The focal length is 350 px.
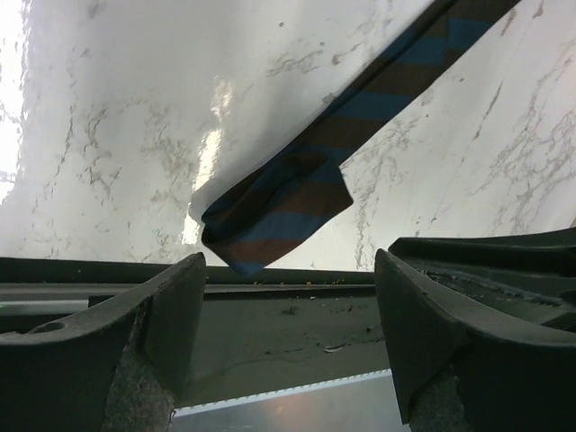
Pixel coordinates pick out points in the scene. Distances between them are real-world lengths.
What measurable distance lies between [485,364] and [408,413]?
5.5 centimetres

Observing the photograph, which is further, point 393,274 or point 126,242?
point 126,242

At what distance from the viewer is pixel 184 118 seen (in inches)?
8.16

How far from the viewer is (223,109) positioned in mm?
216

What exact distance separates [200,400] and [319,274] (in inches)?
6.14

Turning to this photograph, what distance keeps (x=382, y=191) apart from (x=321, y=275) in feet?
0.310

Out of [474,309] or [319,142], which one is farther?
[319,142]

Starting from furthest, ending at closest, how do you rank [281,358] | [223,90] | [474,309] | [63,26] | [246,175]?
[281,358], [246,175], [223,90], [63,26], [474,309]

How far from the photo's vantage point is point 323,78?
236mm

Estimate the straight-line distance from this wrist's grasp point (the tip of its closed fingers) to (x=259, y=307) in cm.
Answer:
16.8

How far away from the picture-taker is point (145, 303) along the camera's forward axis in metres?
0.091

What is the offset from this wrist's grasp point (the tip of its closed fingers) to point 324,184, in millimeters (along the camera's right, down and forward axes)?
(21, -39, 68)

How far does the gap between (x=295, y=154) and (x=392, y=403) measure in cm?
43.5

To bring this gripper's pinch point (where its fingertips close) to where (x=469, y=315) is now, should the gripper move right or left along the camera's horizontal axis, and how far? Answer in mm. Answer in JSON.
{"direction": "right", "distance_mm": 43}

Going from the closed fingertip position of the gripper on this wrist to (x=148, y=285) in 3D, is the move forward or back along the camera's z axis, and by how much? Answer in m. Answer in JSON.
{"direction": "back", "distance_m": 0.044}

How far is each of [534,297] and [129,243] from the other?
221mm

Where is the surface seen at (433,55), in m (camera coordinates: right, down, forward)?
(0.100, -0.116, 0.250)

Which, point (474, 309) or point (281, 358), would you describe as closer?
point (474, 309)

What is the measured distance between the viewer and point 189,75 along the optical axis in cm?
19.8

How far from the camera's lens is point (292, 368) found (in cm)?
35.7

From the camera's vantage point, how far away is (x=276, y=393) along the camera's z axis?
36.5cm

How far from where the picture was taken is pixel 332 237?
30.7 cm

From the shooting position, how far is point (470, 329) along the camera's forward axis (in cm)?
7.1

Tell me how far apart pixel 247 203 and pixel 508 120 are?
28.2 centimetres

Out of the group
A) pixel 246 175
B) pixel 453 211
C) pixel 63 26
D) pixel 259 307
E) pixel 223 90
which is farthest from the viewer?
pixel 453 211

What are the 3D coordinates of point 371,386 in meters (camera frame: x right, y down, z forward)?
(0.101, 0.219, 0.453)

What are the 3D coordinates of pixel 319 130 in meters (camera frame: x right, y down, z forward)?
(0.018, -0.060, 0.244)
